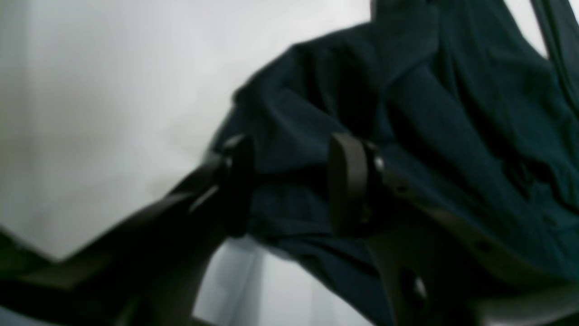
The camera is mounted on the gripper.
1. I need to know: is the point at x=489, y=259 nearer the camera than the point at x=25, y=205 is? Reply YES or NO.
YES.
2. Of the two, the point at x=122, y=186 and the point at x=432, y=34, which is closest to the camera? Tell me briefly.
Should be the point at x=122, y=186.
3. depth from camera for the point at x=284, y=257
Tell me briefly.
It's about 176 millimeters away.
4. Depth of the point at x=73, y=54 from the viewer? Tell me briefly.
About 157 millimeters.
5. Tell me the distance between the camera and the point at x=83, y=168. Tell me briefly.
Estimated at 155 millimeters.
